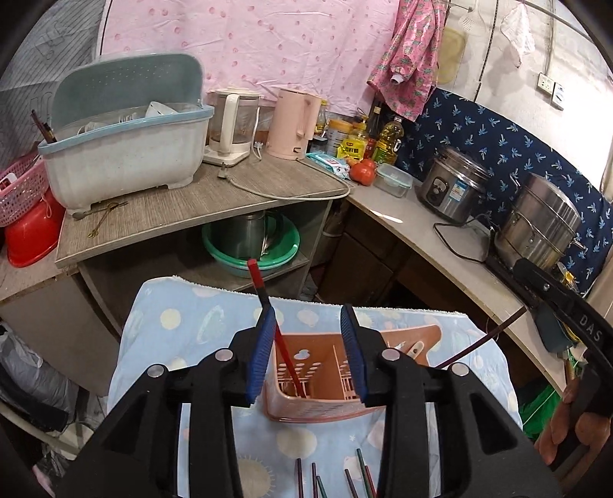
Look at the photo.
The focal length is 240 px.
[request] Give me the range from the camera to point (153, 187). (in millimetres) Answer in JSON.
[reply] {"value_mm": 460}
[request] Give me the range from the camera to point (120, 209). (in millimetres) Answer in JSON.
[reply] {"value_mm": 377}
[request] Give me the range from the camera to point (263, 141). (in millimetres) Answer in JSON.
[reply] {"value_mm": 834}
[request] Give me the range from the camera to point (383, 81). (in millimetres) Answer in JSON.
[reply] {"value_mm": 821}
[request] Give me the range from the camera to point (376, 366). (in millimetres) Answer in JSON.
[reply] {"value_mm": 74}
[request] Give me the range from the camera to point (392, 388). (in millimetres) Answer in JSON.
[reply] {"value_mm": 61}
